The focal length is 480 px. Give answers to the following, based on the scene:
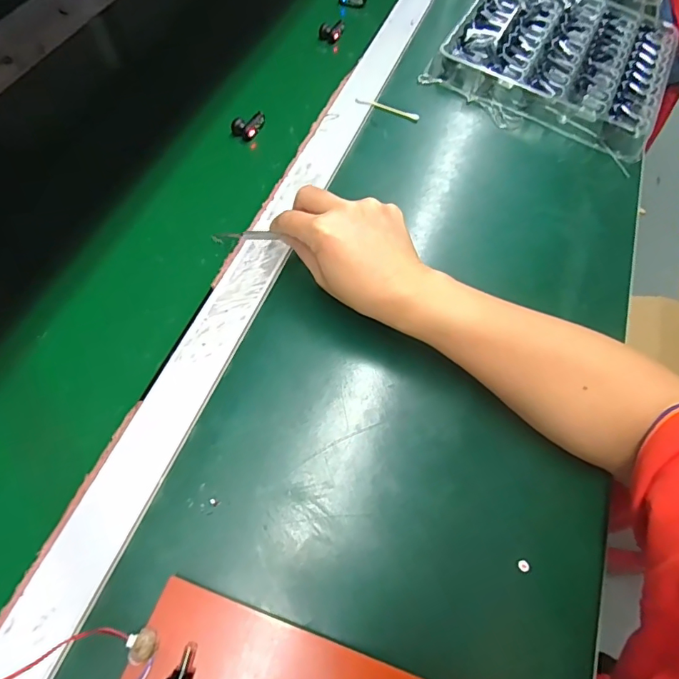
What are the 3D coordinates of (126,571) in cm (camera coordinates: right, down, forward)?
(-13.2, 14.4, 30.4)

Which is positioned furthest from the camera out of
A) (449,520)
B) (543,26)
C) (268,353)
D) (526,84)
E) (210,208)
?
(543,26)

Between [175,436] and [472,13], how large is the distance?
0.58 m

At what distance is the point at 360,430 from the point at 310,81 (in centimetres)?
39.4

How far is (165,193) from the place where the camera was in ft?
1.45

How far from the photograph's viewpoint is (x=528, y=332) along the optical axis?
1.085 feet

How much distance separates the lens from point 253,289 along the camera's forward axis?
1.320ft

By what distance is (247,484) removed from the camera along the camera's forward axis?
33.3 cm

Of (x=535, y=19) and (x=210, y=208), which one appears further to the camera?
(x=535, y=19)

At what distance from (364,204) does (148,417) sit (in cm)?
21.8

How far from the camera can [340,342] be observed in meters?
0.38

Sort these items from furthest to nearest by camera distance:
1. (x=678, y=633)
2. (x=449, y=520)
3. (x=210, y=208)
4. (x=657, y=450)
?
1. (x=210, y=208)
2. (x=449, y=520)
3. (x=657, y=450)
4. (x=678, y=633)

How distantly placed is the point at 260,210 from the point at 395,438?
0.24 m

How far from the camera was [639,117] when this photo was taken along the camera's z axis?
505 millimetres

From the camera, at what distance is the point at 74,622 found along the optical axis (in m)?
0.29

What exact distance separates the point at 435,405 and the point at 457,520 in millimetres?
80

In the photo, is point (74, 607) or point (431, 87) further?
point (431, 87)

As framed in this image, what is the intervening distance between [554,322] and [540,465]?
103 mm

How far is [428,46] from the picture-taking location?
555 millimetres

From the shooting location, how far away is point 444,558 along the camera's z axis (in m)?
0.33

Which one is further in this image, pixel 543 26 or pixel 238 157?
pixel 543 26

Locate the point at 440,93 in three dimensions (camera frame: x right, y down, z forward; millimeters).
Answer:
(114, -278, 533)

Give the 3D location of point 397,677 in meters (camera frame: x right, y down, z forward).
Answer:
(0.034, 0.198, 0.285)
